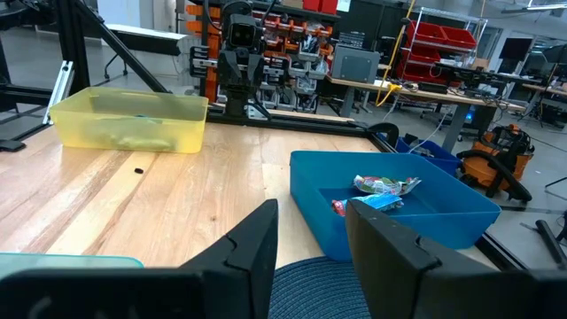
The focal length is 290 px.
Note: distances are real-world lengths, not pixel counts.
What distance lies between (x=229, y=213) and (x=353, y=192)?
0.227 m

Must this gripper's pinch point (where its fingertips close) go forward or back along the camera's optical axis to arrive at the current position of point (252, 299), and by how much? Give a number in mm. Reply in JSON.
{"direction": "back", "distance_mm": 46}

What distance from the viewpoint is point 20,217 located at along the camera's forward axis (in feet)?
1.094

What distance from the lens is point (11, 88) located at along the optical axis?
697 millimetres

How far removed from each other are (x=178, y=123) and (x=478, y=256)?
1.719ft

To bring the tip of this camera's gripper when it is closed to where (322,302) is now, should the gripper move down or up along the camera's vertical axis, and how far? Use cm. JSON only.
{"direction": "down", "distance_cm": 12.2}

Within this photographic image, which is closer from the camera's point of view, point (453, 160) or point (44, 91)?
point (44, 91)

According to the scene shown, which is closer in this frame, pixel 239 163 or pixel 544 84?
pixel 239 163

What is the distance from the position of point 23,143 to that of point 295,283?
53.2 centimetres

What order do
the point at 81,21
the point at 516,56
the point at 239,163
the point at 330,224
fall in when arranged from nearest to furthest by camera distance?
1. the point at 330,224
2. the point at 239,163
3. the point at 81,21
4. the point at 516,56

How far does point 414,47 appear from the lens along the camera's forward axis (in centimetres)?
308.7

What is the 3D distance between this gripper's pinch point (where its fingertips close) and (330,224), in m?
0.225

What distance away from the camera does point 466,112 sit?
2735 millimetres

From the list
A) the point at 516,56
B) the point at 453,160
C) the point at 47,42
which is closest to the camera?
the point at 453,160

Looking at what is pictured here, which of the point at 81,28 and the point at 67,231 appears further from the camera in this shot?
the point at 81,28

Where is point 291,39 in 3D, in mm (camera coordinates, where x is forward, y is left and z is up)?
(2274, -45, 964)

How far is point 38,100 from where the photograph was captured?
68.9 cm

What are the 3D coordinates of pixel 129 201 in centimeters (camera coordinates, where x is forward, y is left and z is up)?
(39.0, 21.4, -5.6)

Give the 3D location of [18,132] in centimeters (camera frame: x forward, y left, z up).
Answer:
(52.4, 49.6, 5.2)

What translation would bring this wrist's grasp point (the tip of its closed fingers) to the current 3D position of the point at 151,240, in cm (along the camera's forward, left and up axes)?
(22.2, 16.8, -7.4)

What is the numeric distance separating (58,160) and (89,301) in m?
0.544

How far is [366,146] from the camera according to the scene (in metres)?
0.735

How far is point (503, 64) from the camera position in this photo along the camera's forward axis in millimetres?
3864

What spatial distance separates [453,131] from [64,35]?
307.8cm

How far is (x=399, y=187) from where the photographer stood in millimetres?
484

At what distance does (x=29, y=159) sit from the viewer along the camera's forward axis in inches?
17.67

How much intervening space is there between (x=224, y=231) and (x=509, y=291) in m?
0.350
